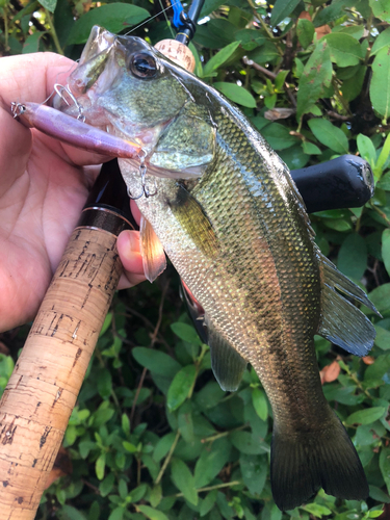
Q1. Which one is less deep in the scene, the largemouth bass at (234,249) or the purple soft plastic lure at (73,130)?
A1. The purple soft plastic lure.

Q2. Which one is less deep in the scene, the spot at (257,304) or the green leaf at (106,20)?
A2. The spot at (257,304).

Q3. Tell me the distance from the viewpoint to the spot at (167,216).
A3. 22.2 centimeters.

Q4. please estimate depth for the spot at (225,223)
A4. 21.7 centimeters.

Q5. Would the spot at (138,57) be more than 40 centimeters from the camera in this shot?
A5. No.

